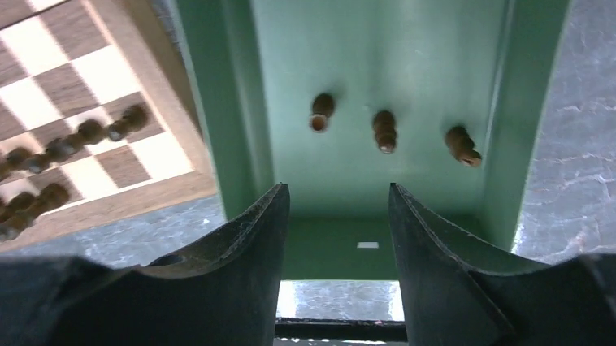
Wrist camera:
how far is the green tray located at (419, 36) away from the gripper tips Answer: 12.5 centimeters away.
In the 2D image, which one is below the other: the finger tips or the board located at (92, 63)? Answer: The finger tips appear below the board located at (92, 63) in the 2D image.
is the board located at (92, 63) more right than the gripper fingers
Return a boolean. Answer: False
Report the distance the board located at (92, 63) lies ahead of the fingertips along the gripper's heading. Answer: Approximately 9.6 centimeters.
